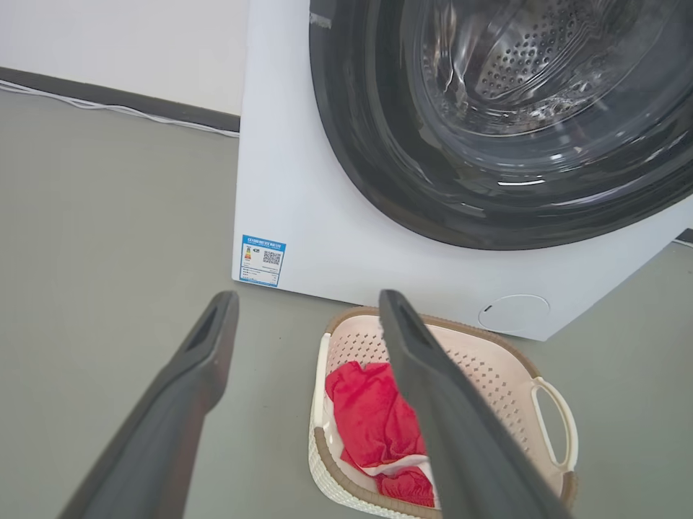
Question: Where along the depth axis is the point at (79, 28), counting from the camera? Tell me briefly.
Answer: 829 mm or so.

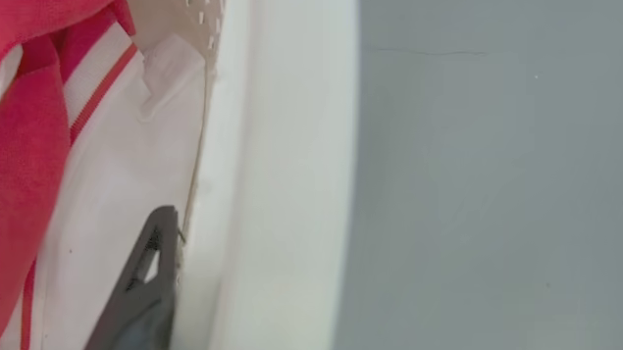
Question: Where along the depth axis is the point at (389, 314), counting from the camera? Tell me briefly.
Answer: 220 mm or so.

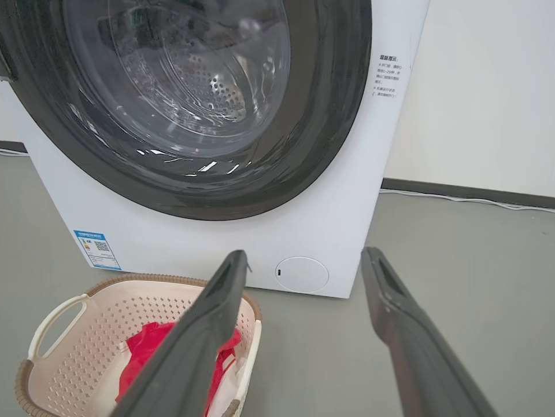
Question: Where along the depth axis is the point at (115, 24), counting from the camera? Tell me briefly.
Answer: 397 mm or so.

